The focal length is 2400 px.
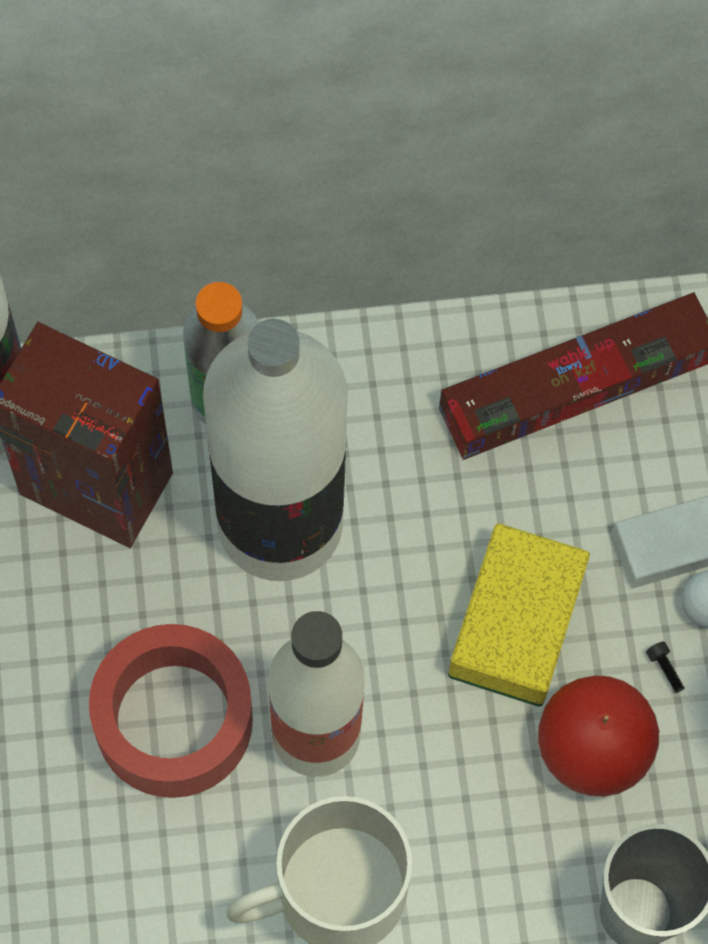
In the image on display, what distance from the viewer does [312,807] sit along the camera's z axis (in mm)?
1516

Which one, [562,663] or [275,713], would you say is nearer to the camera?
[275,713]

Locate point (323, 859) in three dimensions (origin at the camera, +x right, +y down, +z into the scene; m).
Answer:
(-0.020, 0.257, 1.587)

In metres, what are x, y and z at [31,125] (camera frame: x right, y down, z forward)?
(-0.243, -0.261, 1.808)

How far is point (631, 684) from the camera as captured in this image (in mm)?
1637

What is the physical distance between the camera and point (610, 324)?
66.58 inches

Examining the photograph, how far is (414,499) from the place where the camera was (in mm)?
1682

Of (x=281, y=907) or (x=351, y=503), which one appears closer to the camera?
(x=281, y=907)

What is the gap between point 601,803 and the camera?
63.29 inches

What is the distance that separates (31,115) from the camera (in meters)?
1.794

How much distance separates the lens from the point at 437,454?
5.556 ft

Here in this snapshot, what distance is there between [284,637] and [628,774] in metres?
0.256

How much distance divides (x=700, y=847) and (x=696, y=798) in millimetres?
128

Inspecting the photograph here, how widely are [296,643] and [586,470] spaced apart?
1.194ft

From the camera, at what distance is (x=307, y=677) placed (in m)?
1.437

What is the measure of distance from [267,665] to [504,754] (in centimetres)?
17.2

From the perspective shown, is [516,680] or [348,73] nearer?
[516,680]
